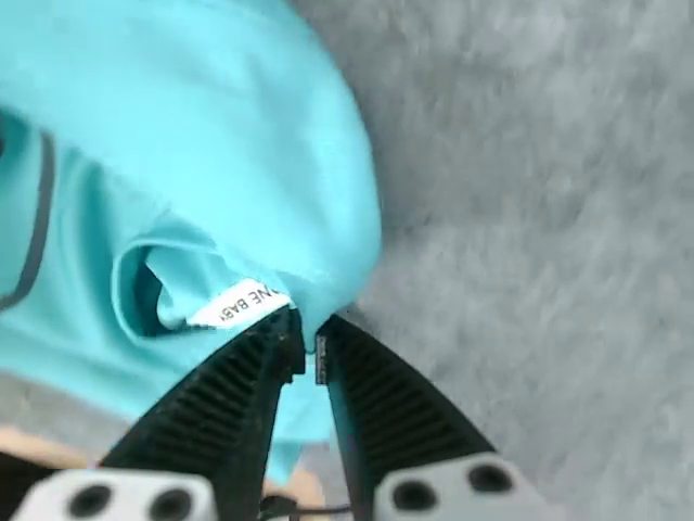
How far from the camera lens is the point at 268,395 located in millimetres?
105

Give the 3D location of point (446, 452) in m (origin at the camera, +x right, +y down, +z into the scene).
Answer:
(0.018, 0.034, 0.086)

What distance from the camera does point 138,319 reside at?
0.591 ft

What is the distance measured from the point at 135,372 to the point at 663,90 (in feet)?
0.675

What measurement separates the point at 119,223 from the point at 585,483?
0.246m

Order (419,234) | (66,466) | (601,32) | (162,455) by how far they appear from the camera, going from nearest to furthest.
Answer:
(162,455)
(601,32)
(419,234)
(66,466)

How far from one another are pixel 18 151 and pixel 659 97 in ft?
0.649

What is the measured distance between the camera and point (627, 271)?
17.7cm

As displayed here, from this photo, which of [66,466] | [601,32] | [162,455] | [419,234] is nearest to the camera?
[162,455]

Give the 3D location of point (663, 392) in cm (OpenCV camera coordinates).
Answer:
(13.6, 5.8, 20.8)

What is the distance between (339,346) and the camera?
0.394 feet

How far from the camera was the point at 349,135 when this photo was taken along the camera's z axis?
13.4 centimetres

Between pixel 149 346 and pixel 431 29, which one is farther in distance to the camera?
pixel 149 346

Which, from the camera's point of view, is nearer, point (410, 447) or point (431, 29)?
point (410, 447)

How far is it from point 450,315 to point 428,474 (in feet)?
0.396

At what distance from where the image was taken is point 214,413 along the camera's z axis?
0.308 feet

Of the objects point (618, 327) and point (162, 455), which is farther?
point (618, 327)

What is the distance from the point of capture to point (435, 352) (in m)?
0.205

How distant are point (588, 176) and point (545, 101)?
3.0 cm

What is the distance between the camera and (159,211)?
0.538 feet

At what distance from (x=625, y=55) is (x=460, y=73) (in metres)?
0.045

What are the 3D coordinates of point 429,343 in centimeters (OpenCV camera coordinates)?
(3.7, 3.7, 20.3)

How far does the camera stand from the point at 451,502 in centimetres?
7.3
